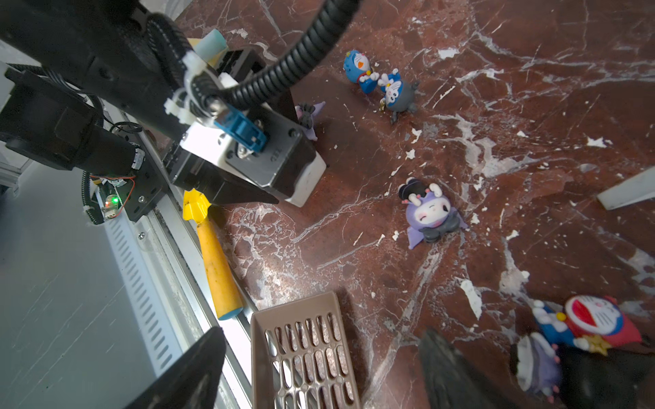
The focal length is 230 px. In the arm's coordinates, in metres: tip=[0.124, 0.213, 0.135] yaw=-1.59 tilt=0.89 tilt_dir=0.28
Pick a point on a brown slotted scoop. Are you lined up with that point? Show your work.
Brown slotted scoop: pixel (301, 353)
Spot straight below the gripper: (365, 317)
Gap right in the picture ≈ -0.059 m
Gap up in the picture ≈ -0.029 m
Picture right, in the arm's axes = (cos(yaw), sin(yaw)) = (cos(-1.59), sin(-1.59)) = (-0.019, -1.000)
Picture up, in the arm's axes = (-sin(yaw), cos(yaw)) = (1.000, -0.019)
Move = gap right × picture right + gap up × picture up = -0.059 × (-0.019, -1.000) + (-0.029) × (1.000, -0.019) = (-0.028, 0.060) m
Goal = tip + move = (0.124, 0.213) + (-0.028, 0.060) = (0.096, 0.273) m
Length of the move = √((-0.028)² + 0.060²) = 0.066 m
Lined up (within 0.02 m)? 0.066 ≥ 0.02, so no
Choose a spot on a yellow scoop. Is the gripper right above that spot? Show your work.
Yellow scoop: pixel (212, 255)
Spot straight below the gripper: (365, 317)
Gap right in the picture ≈ -0.153 m
Gap up in the picture ≈ 0.057 m
Picture right, in the arm's axes = (cos(yaw), sin(yaw)) = (cos(-1.59), sin(-1.59)) = (-0.019, -1.000)
Picture up, in the arm's axes = (-sin(yaw), cos(yaw)) = (1.000, -0.019)
Move = gap right × picture right + gap up × picture up = -0.153 × (-0.019, -1.000) + 0.057 × (1.000, -0.019) = (0.060, 0.152) m
Goal = tip + move = (0.124, 0.213) + (0.060, 0.152) = (0.184, 0.365) m
Length of the move = √(0.060² + 0.152²) = 0.163 m
Lined up (within 0.02 m)? 0.163 ≥ 0.02, so no
